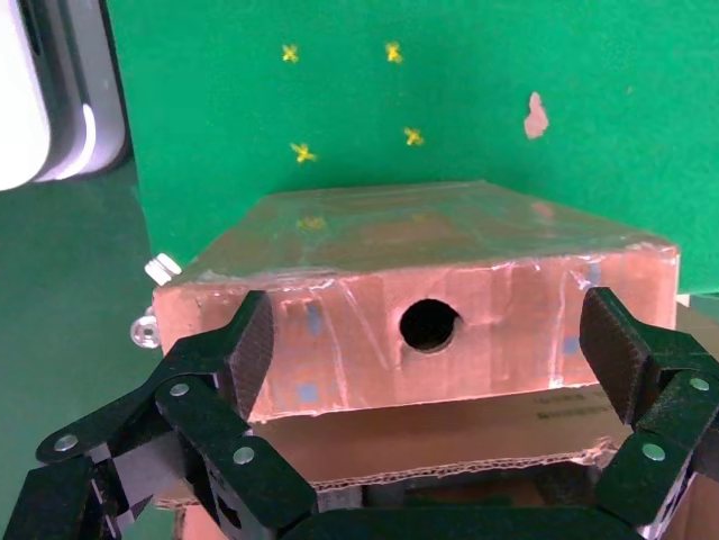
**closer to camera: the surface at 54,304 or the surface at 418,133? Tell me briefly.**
The surface at 418,133 is nearer the lens.

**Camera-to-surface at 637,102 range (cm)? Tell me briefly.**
36.5cm.

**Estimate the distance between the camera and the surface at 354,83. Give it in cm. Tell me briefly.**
37.4cm from the camera.

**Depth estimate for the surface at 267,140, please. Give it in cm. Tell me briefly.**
Approximately 38.8cm.

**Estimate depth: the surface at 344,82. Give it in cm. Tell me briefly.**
Roughly 37.4cm from the viewpoint.

